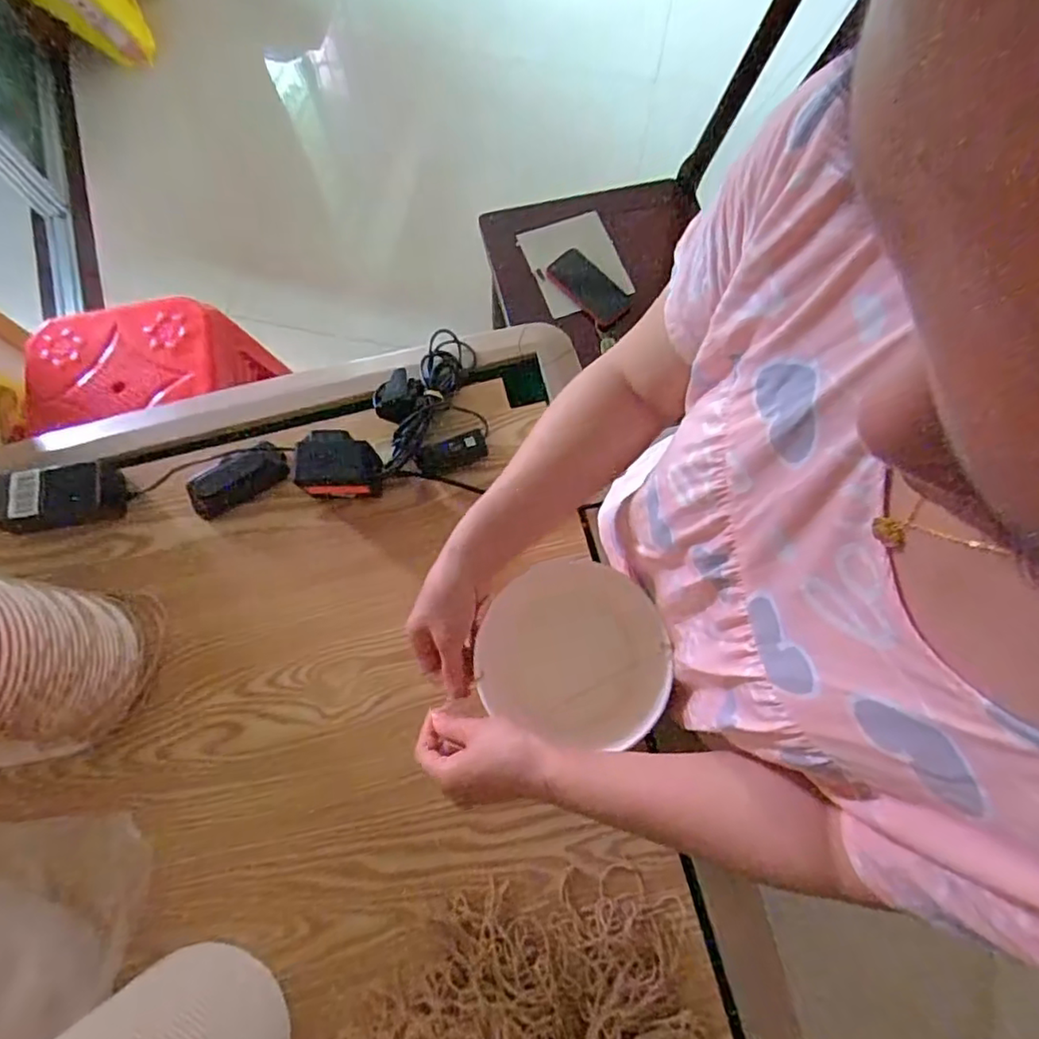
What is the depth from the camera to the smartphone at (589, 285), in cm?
112.7
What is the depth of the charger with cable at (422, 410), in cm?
69.4
